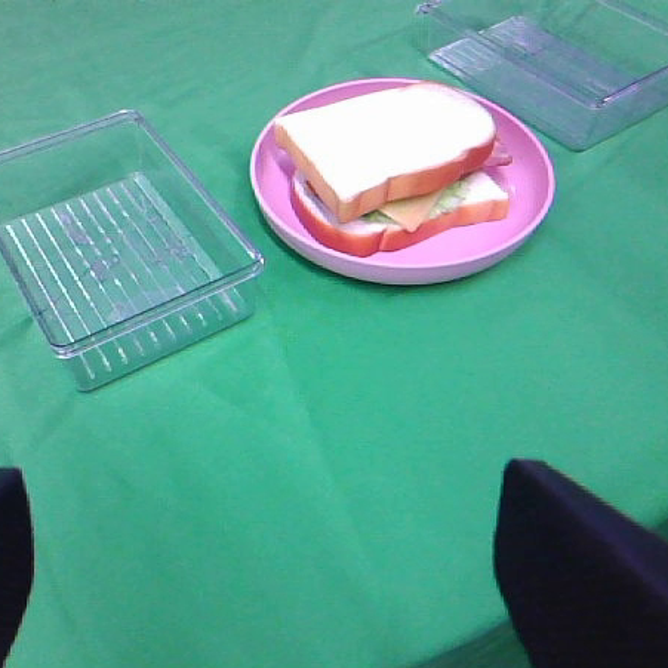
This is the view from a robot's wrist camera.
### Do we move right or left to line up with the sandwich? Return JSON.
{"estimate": "right"}

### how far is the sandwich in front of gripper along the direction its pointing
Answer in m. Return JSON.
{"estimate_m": 0.383}

